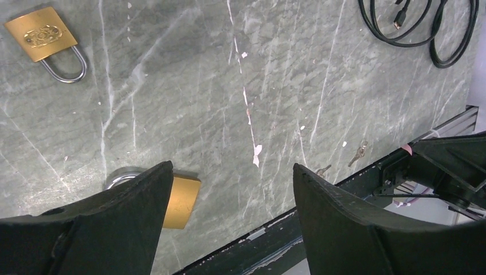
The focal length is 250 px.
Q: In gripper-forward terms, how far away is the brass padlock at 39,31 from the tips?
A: Roughly 10.7 centimetres.
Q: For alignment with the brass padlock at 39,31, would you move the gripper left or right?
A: Left.
